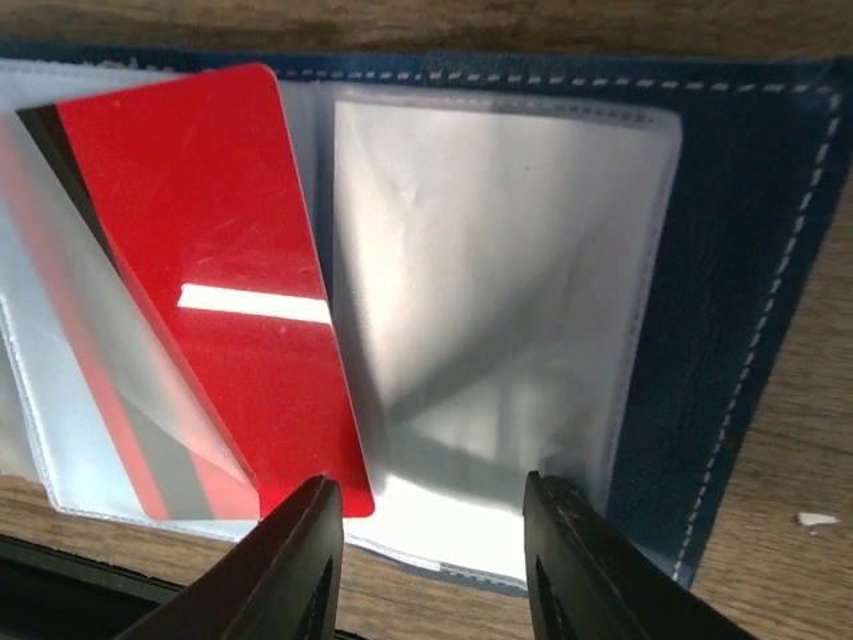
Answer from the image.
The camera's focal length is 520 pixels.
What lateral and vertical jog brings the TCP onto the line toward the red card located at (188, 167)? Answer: left: 0.040 meters, up: 0.058 meters
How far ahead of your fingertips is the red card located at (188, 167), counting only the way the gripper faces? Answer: approximately 0.015 meters
